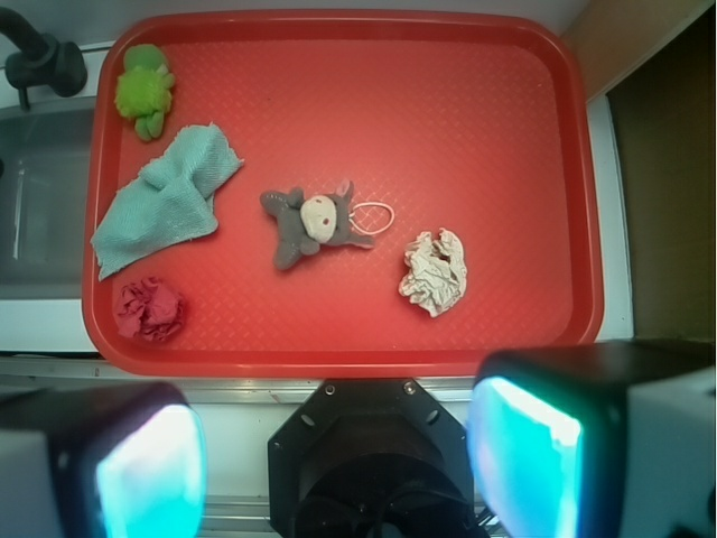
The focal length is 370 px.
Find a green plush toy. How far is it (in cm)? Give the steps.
Location: (143, 91)
Opposite edges: (115, 89), (173, 95)
Apparent size = √((173 - 115)² + (95 - 89)²) = 58 px
Actual size ≈ 4.6 cm
Distance from the camera = focal length × actual size / apparent size = 370 × 4.6 / 58 = 29.3 cm
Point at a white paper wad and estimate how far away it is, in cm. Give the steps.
Location: (436, 272)
Opposite edges: (428, 312), (442, 229)
Apparent size = √((442 - 428)² + (312 - 229)²) = 84 px
Actual size ≈ 6.4 cm
Distance from the camera = focal length × actual size / apparent size = 370 × 6.4 / 84 = 28.2 cm
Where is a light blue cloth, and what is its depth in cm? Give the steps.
Location: (163, 202)
Opposite edges: (99, 276), (231, 148)
Apparent size = √((231 - 99)² + (276 - 148)²) = 184 px
Actual size ≈ 14.4 cm
Distance from the camera = focal length × actual size / apparent size = 370 × 14.4 / 184 = 29.0 cm
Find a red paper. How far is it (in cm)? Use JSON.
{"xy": [149, 311], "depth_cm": 25.8}
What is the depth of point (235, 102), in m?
0.306
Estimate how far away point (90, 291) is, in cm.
27.7
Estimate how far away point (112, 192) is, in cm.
29.4
